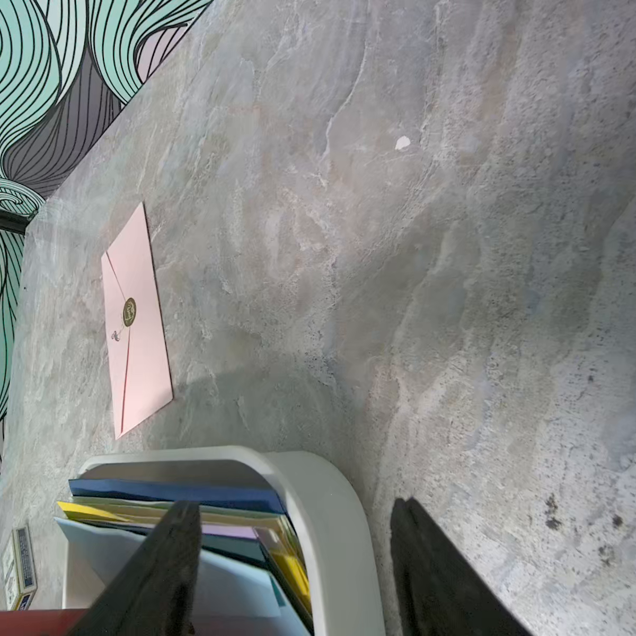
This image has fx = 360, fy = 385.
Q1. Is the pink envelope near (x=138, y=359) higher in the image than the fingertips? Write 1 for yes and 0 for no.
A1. 1

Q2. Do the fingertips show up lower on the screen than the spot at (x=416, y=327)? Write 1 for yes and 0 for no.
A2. 1

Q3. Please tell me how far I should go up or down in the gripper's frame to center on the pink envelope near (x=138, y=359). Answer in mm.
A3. 109 mm down

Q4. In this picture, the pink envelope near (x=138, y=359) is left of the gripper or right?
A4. Left

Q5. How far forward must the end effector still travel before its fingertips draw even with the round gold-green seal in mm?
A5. ~290 mm

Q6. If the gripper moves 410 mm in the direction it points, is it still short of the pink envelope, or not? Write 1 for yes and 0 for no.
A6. 0

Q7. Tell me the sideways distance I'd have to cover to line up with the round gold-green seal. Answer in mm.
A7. 178 mm to the left

